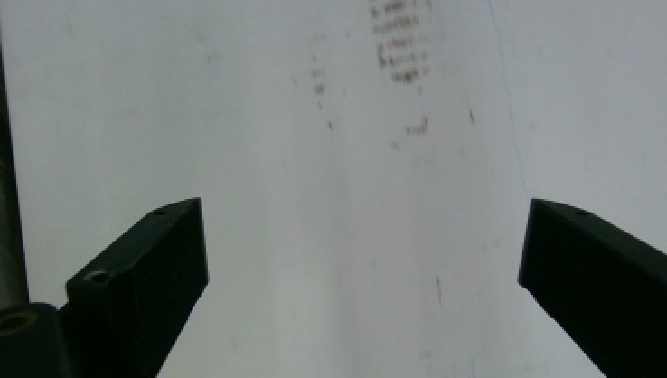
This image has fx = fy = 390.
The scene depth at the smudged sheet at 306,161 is 23.8 cm.
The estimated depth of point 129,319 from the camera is 6.6 cm.
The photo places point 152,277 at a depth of 7.4 cm.
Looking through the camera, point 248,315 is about 22.8 cm away.
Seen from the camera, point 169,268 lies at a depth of 8.1 cm.
